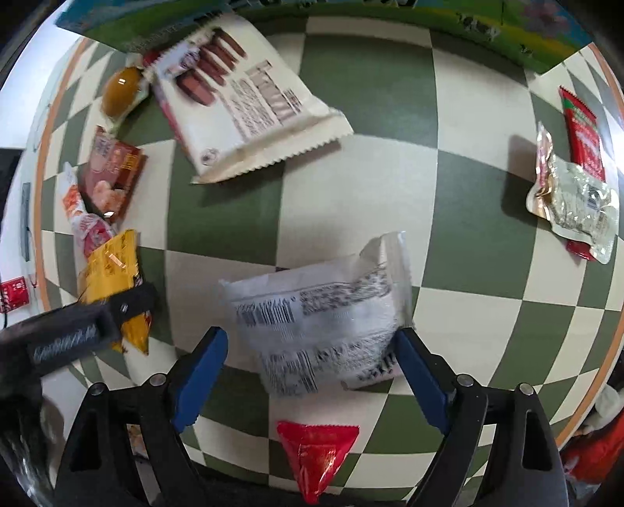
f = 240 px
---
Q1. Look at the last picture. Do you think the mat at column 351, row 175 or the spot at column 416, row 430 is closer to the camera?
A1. The mat at column 351, row 175.

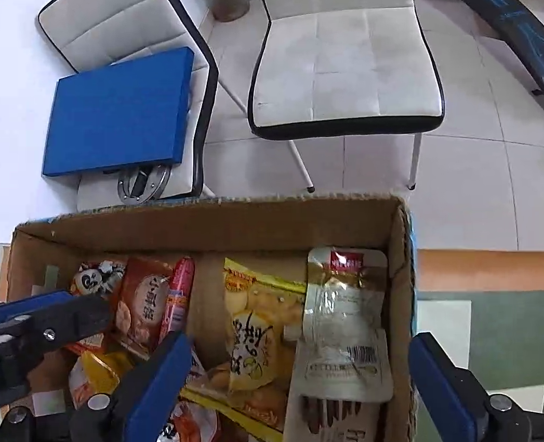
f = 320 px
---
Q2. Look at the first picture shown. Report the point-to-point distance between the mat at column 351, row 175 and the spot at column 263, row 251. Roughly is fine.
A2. 6 cm.

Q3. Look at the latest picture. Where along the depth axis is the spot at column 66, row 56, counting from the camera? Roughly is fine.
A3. 77 cm.

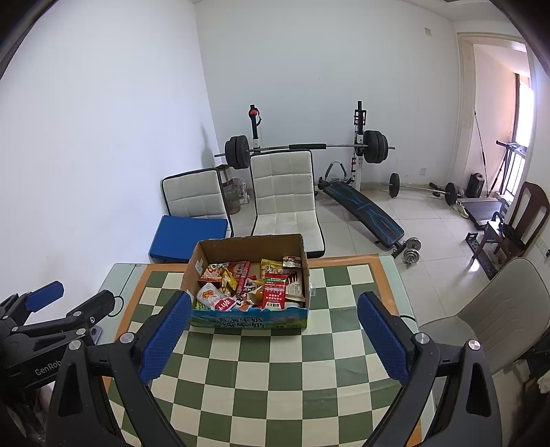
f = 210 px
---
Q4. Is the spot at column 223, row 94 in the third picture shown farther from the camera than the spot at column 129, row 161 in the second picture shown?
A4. Yes.

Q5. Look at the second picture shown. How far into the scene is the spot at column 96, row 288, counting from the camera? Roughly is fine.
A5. 30 cm.

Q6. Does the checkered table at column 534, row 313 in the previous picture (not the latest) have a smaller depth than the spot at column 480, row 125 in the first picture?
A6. No.

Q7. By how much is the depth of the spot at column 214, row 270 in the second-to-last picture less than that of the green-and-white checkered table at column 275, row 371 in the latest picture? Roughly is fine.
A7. 16 cm.

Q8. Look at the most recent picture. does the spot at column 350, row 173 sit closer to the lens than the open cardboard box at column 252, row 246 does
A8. No.

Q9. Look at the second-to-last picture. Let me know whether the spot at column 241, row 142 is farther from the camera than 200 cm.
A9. No.

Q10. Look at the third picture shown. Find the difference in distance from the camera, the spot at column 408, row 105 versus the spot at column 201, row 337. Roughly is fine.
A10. 131 cm.

